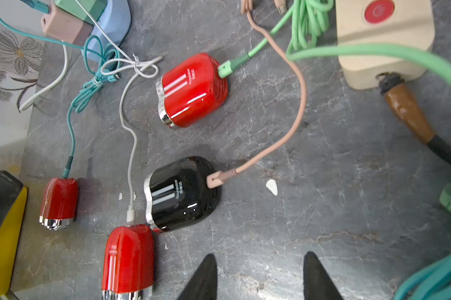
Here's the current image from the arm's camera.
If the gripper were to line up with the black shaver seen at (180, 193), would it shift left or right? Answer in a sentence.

The black shaver seen at (180, 193) lies to the gripper's left.

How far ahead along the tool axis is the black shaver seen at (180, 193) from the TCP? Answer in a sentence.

Along the gripper's pointing direction, the black shaver seen at (180, 193) lies ahead of the fingertips by 3.1 inches.

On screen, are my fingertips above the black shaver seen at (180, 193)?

No.

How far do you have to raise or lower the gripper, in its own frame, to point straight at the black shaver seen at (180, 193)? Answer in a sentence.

The gripper's vertical error to the black shaver seen at (180, 193), expressed in its own frame, is 1.0 inches down.

